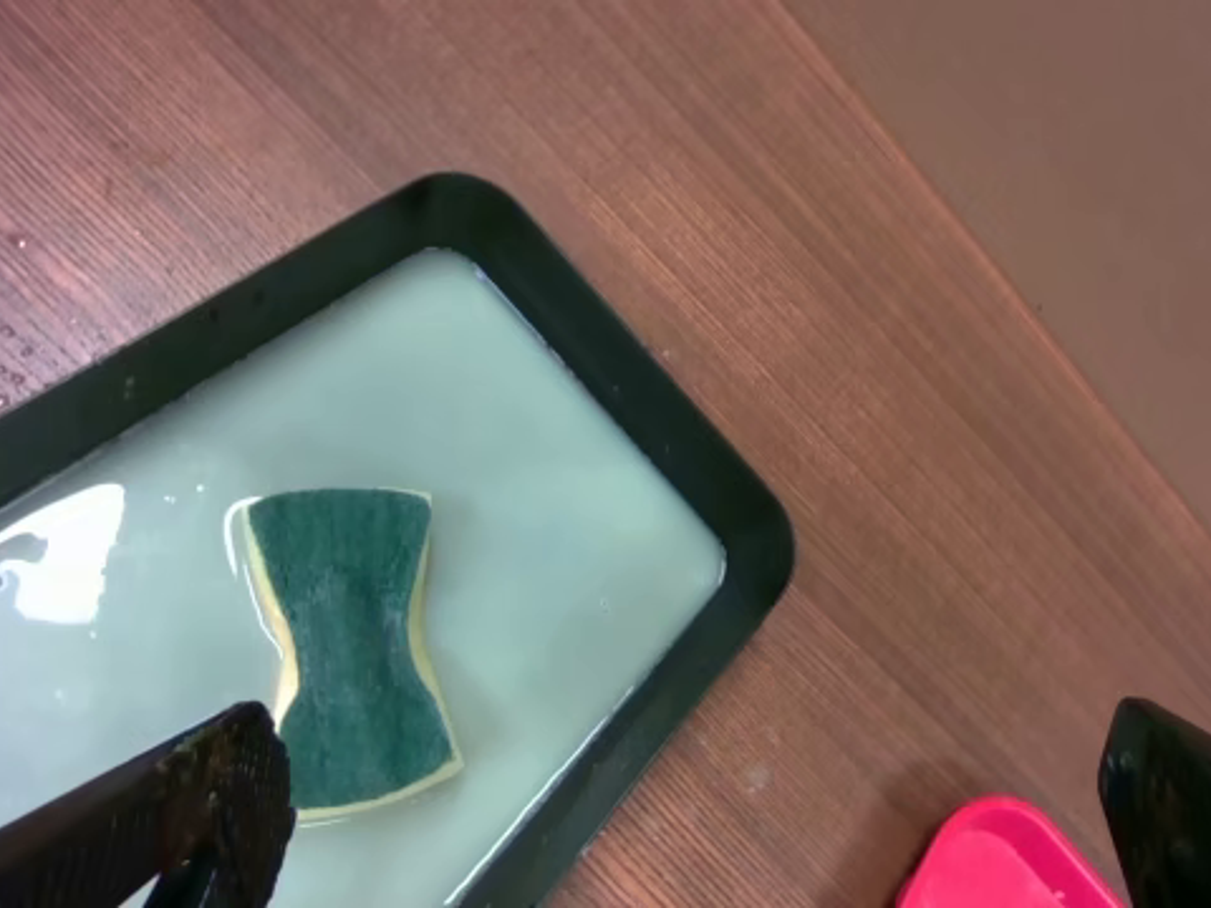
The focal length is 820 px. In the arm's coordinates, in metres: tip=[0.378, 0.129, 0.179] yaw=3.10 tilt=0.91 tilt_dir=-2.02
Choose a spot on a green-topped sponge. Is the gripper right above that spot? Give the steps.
Green-topped sponge: at (336, 543)
Where the gripper would land: (429, 749)
Gap right in the image ≈ -0.031 m
Gap up in the image ≈ 0.055 m
Image right, in the arm's axes = (cos(yaw), sin(yaw)) = (cos(3.10), sin(3.10)) = (-0.999, 0.042)
Image up, in the arm's axes = (-sin(yaw), cos(yaw)) = (-0.042, -0.999)
Move = gap right × image right + gap up × image up = -0.031 × (-0.999, 0.042) + 0.055 × (-0.042, -0.999) = (0.029, -0.056) m
Target = tip + move = (0.378, 0.129) + (0.029, -0.056) = (0.407, 0.073) m
Distance to move = √(0.029² + (-0.056)²) = 0.063 m
Lined up (within 0.02 m)? 0.063 ≥ 0.02, so no
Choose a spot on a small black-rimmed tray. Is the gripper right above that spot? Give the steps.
Small black-rimmed tray: at (468, 387)
Where the gripper would land: (429, 749)
Gap right in the image ≈ 0.005 m
Gap up in the image ≈ 0.124 m
Image right, in the arm's axes = (cos(yaw), sin(yaw)) = (cos(3.10), sin(3.10)) = (-0.999, 0.042)
Image up, in the arm's axes = (-sin(yaw), cos(yaw)) = (-0.042, -0.999)
Move = gap right × image right + gap up × image up = 0.005 × (-0.999, 0.042) + 0.124 × (-0.042, -0.999) = (-0.010, -0.124) m
Target = tip + move = (0.378, 0.129) + (-0.010, -0.124) = (0.368, 0.005) m
Distance to move = √((-0.010)² + (-0.124)²) = 0.124 m
Lined up (within 0.02 m)? 0.124 ≥ 0.02, so no
